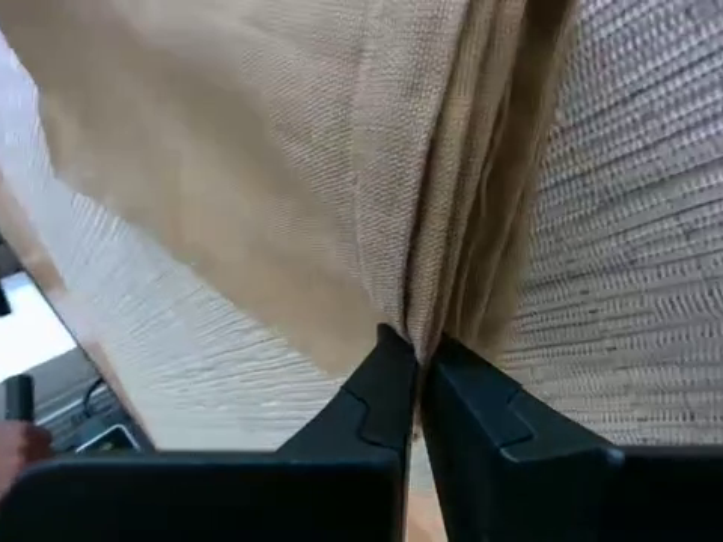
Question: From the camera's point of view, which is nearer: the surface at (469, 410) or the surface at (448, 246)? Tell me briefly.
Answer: Looks like the surface at (469, 410).

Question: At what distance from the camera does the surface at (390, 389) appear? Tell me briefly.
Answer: Roughly 0.074 metres from the viewpoint.

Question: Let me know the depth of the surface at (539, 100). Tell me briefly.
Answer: Roughly 0.091 metres.

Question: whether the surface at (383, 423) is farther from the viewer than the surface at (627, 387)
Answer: nope

